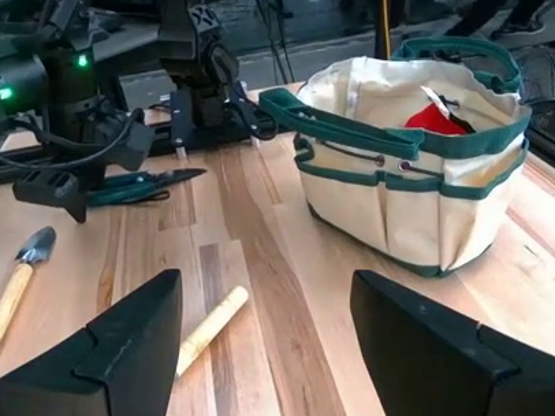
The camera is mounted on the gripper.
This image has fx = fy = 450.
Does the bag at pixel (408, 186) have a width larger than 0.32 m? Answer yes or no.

No.

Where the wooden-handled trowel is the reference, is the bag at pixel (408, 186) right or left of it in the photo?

Right.

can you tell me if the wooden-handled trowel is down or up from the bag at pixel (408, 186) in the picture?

Down.

